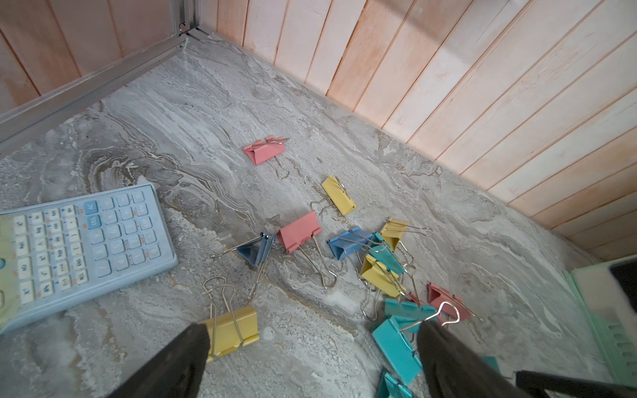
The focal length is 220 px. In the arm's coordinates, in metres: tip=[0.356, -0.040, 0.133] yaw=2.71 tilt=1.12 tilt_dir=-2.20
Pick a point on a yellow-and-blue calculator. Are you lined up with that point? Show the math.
Yellow-and-blue calculator: pixel (79, 248)
Going straight down, the gripper lands at: (260, 350)
Offset right in the image ~ -0.143 m
Offset up in the image ~ 0.055 m
Image right, in the arm's axes = (cos(yaw), sin(yaw)) = (cos(2.71), sin(2.71)) = (-0.908, 0.418)
Image up, in the arm's axes = (-sin(yaw), cos(yaw)) = (-0.418, -0.908)
Move = offset right * image right + offset up * image up = -0.143 * (-0.908, 0.418) + 0.055 * (-0.418, -0.908) = (0.107, -0.110) m
Goal = tip + move = (0.356, -0.040) + (0.107, -0.110) = (0.463, -0.150) m
Length of the move = sqrt(0.107**2 + (-0.110)**2) = 0.153 m
Lined up (within 0.02 m)? 0.153 >= 0.02, so no
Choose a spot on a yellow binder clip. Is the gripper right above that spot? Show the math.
Yellow binder clip: pixel (234, 330)
Going straight down, the gripper lands at: (260, 350)
Offset right in the image ~ -0.025 m
Offset up in the image ~ 0.011 m
Image right, in the arm's axes = (cos(yaw), sin(yaw)) = (cos(2.71), sin(2.71)) = (-0.908, 0.418)
Image up, in the arm's axes = (-sin(yaw), cos(yaw)) = (-0.418, -0.908)
Move = offset right * image right + offset up * image up = -0.025 * (-0.908, 0.418) + 0.011 * (-0.418, -0.908) = (0.018, -0.020) m
Goal = tip + move = (0.356, -0.040) + (0.018, -0.020) = (0.374, -0.060) m
Length of the move = sqrt(0.018**2 + (-0.020)**2) = 0.027 m
Lined up (within 0.02 m)? 0.027 >= 0.02, so no
